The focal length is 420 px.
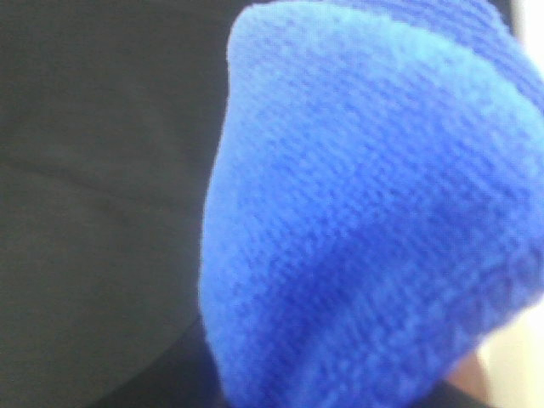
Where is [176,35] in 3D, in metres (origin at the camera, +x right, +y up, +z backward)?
(-0.137, 0.220, -0.611)

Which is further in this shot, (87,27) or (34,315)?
(87,27)

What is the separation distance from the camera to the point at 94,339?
1.485 ft

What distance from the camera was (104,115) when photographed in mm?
548

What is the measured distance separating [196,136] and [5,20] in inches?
12.28

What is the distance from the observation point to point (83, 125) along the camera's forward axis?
539mm

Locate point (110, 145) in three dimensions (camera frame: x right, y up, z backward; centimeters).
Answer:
(-20.1, 5.4, -53.3)

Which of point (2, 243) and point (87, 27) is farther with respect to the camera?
point (87, 27)

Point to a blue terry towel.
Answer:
(365, 212)

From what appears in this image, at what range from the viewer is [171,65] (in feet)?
1.938

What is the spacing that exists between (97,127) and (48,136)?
5.7 cm

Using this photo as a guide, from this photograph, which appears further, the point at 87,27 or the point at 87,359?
the point at 87,27

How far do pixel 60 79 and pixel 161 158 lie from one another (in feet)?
0.574

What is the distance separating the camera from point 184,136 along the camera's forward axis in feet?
1.813

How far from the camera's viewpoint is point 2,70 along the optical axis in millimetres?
555

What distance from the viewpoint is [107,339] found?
0.454m

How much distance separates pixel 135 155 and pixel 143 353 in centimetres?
23.3

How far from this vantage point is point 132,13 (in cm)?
61.6
